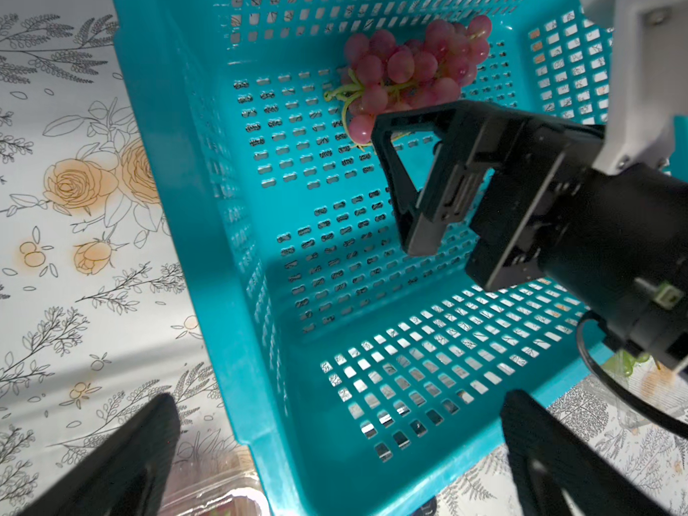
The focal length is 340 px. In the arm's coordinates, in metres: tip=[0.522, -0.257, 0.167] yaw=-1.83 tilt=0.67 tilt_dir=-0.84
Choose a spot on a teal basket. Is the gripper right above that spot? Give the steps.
Teal basket: at (368, 358)
Where the gripper would land: (279, 345)
Error right in the picture: about 0.070 m
Error up in the picture: about -0.026 m
Picture right, in the arm's axes = (cos(yaw), sin(yaw)) = (cos(-1.83), sin(-1.83)) = (-0.256, -0.967)
Picture up, in the arm's axes = (-sin(yaw), cos(yaw)) = (0.967, -0.256)
Move = error right * picture right + error up * picture up = 0.070 * (-0.256, -0.967) + (-0.026) * (0.967, -0.256) = (-0.043, -0.061) m
Target = tip + move = (0.522, -0.257) + (-0.043, -0.061) = (0.479, -0.318) m
Distance to move = sqrt((-0.043)^2 + (-0.061)^2) = 0.075 m
Lined up (within 0.02 m)? 0.075 >= 0.02, so no
